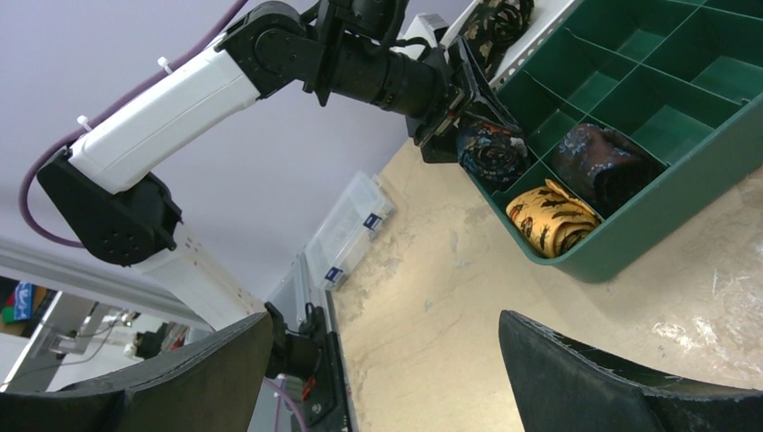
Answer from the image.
Prompt: How far forward along the approach axis does the tray located at (648,235) sit relative to the gripper's fingertips (cm)? Round it. Reply in plain English.
Response: Estimated 14 cm.

Prompt: which way to nudge the arm for the tray located at (648,235), left or right
Reply in plain English.
Response: Right, I think.

